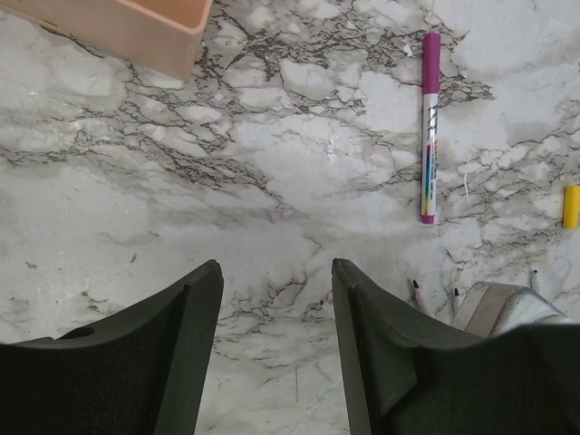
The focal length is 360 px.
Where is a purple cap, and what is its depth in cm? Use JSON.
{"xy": [431, 43], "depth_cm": 25.5}
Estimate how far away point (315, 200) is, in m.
0.257
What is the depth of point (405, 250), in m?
0.289
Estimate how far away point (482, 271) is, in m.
0.320
